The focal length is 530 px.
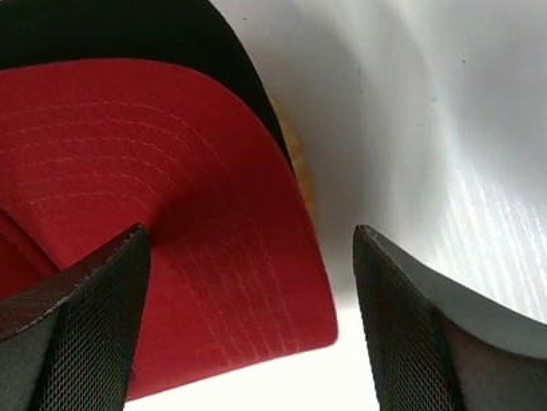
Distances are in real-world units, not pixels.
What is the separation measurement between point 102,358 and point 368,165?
13.6 cm

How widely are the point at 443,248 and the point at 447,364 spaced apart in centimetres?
12.2

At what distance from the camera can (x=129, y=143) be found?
0.506 feet

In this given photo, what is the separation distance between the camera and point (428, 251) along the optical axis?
20.2 centimetres

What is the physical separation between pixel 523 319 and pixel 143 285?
0.09 m

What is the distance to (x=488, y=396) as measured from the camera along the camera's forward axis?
0.07 meters

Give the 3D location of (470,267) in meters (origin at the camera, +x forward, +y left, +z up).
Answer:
(0.190, -0.070, -0.022)

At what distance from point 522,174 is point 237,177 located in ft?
0.29

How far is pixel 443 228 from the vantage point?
0.634 feet

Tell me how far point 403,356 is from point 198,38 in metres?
0.12

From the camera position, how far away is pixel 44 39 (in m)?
0.17

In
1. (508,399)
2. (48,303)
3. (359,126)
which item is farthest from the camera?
(359,126)

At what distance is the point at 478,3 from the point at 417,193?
0.230 feet

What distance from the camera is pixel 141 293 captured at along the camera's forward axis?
0.453 ft

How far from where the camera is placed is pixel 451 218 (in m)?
0.19

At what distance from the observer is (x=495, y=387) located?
6.4cm

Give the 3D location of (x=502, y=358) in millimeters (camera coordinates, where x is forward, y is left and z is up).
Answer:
(63, -27, -18)

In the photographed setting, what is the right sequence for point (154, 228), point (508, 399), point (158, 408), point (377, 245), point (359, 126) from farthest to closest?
point (158, 408) > point (359, 126) > point (154, 228) > point (377, 245) > point (508, 399)

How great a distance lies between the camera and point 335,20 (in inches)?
7.82

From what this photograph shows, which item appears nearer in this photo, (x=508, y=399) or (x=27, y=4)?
(x=508, y=399)

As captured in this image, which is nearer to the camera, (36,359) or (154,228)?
(36,359)

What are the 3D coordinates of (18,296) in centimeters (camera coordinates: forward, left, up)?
(9.4, 4.6, -1.6)
